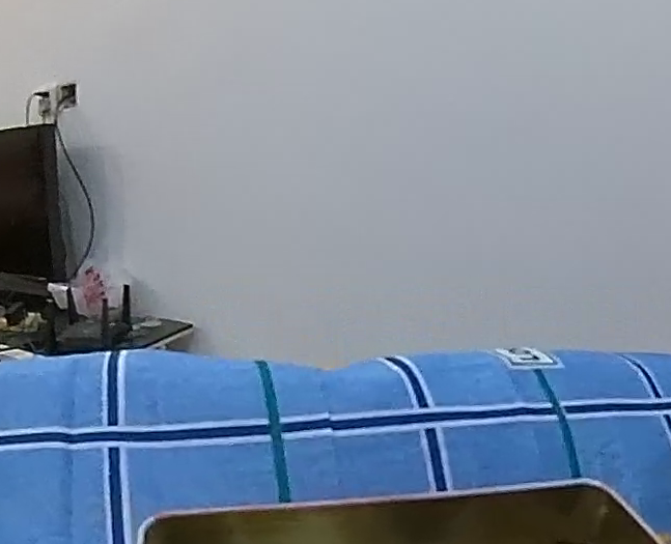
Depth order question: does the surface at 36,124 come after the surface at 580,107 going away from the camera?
Yep.
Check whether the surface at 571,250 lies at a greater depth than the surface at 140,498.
Yep.
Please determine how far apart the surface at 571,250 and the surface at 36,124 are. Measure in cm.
Approx. 136.3 cm.
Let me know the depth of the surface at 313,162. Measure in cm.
Approx. 138.5 cm.
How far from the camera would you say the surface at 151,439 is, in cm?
Approx. 28.5 cm.
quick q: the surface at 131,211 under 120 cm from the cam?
Nope.
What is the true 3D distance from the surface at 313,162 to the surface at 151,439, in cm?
Approx. 114.7 cm.
